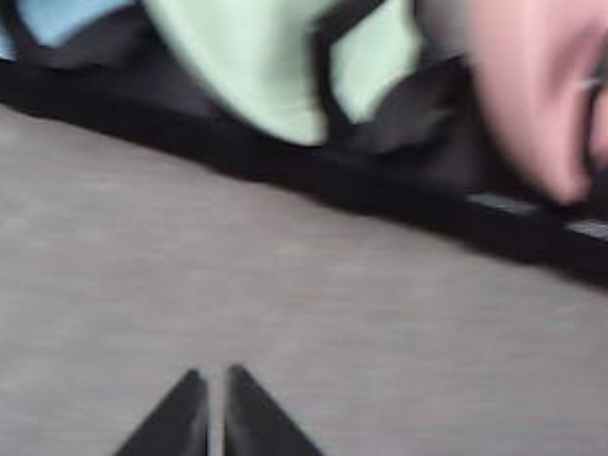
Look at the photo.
Which of the surface at <28, 93> and the surface at <318, 60> is the camera farther from?
A) the surface at <318, 60>
B) the surface at <28, 93>
Answer: B
Find the distance between the surface at <152, 117> and the camera.
A) 20.4 cm
B) 40.2 cm
Answer: B
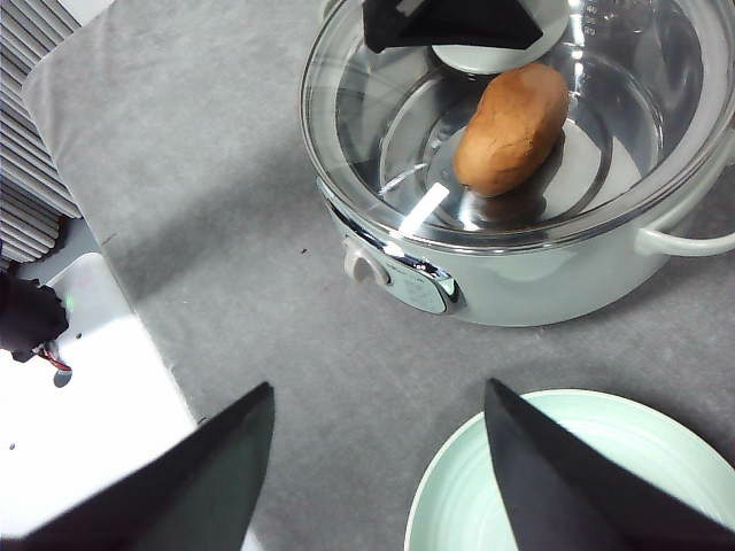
Which of the surface at <146, 410> and the surface at <331, 115> is the camera farther from?
A) the surface at <331, 115>
B) the surface at <146, 410>
Answer: B
Find the distance between the orange-brown potato at pixel <511, 127> and the camera.
A) 22.3 cm
B) 31.6 cm
C) 63.4 cm
D) 44.8 cm
Answer: B
